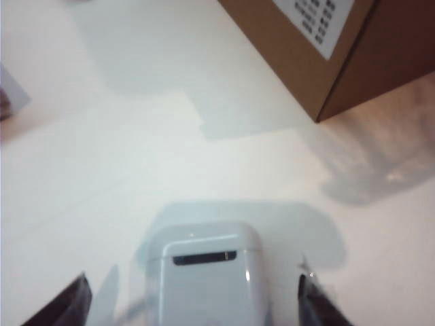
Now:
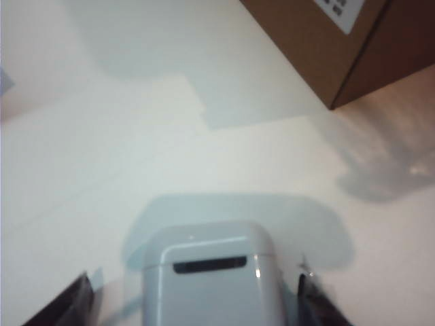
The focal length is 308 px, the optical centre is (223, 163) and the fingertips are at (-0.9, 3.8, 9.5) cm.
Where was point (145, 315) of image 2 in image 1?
[149, 302]
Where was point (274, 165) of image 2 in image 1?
[265, 173]
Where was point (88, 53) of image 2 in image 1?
[95, 71]
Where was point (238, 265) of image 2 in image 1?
[229, 258]
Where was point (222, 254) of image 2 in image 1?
[215, 249]
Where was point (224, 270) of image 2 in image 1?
[217, 263]
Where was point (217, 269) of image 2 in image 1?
[210, 262]
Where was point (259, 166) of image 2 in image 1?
[252, 174]
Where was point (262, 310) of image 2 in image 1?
[249, 297]
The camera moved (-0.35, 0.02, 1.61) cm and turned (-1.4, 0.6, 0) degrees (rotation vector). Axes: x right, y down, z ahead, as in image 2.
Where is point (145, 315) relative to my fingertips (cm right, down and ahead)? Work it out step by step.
In image 1: (149, 302)
Lens distortion: small
Corrected for the turn = (149, 302) rotated by (1.4, -0.6, 0) degrees = (146, 293)
Parallax in y = 293 - 315 = -22 px
Pixels from centre = 293 - 163 = 130 px
Depth = (focal length * move down - pixels from centre * move ahead) / parallax = (308 * 0.02 - 130 * 1.61) / (-22) = (6.16 - 209.3) / (-22) = -203.14 / (-22) = 9.2 cm
Right of the camera = (x - centre x) * depth / focal length = (145 - 223) * 9.2 / 308 = -2.3 cm
Down from the camera = (y - centre y) * depth / focal length = (315 - 163) * 9.2 / 308 = 4.5 cm
Offset = (right, down, depth) - fingertips = (-2.3, 4.5, 9.2) - (-0.9, 3.8, 9.5) = (-1.4, 0.7, -0.3) cm
Would the fingertips close on that exact spot? yes
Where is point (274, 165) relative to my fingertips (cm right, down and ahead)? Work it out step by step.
In image 1: (265, 173)
Lens distortion: small
Corrected for the turn = (265, 173) rotated by (1.4, -0.6, 0) degrees = (262, 165)
Parallax in x = 262 - 274 = -12 px
Pixels from centre = 262 - 223 = 39 px
Depth = (focal length * move right - pixels from centre * move ahead) / parallax = (308 * (-0.35) - 39 * 1.61) / (-12) = (-107.8 - 62.79) / (-12) = -170.59 / (-12) = 14.2 cm
Right of the camera = (x - centre x) * depth / focal length = (274 - 223) * 14.2 / 308 = 2.4 cm
Down from the camera = (y - centre y) * depth / focal length = (165 - 163) * 14.2 / 308 = 0.1 cm
Offset = (right, down, depth) - fingertips = (2.4, 0.1, 14.2) - (-0.9, 3.8, 9.5) = (3.3, -3.7, 4.7) cm
Would the fingertips close on that exact spot? no
